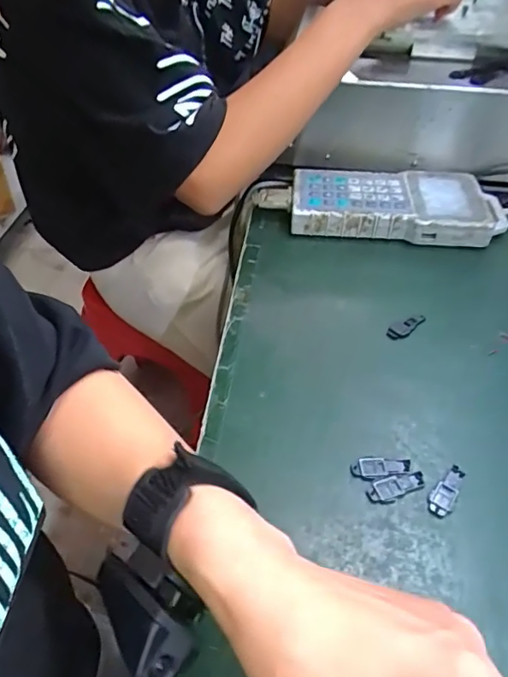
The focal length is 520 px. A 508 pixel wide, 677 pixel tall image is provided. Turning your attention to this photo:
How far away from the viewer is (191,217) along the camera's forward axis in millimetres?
718

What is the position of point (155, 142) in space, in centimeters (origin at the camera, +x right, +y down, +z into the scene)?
(-9.0, -17.9, 47.2)

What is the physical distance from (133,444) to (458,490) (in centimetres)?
21.3

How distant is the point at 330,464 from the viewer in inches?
14.13

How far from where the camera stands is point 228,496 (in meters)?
0.24

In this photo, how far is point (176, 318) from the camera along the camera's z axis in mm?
770

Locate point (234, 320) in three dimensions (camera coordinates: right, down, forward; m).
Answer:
(-0.017, -0.016, 0.453)

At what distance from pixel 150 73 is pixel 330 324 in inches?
11.32

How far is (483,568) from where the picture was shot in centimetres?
31.1

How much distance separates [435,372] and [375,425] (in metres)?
0.07

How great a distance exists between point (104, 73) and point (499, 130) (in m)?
0.41

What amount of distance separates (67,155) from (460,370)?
0.48 meters

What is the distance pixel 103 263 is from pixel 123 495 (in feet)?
1.82

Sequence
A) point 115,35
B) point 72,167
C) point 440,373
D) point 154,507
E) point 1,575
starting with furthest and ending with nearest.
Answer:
point 72,167 → point 115,35 → point 440,373 → point 154,507 → point 1,575

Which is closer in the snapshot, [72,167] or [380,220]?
[380,220]

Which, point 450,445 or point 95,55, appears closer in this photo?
point 450,445

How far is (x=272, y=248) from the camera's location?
0.53m

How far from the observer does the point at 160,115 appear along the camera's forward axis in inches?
19.10

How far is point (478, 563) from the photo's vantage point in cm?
31.2

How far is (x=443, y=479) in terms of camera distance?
0.35 m

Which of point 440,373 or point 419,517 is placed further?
point 440,373

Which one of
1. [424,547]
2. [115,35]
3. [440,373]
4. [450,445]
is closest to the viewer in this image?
[424,547]

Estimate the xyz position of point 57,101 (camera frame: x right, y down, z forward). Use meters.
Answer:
(-0.211, -0.255, 0.556)
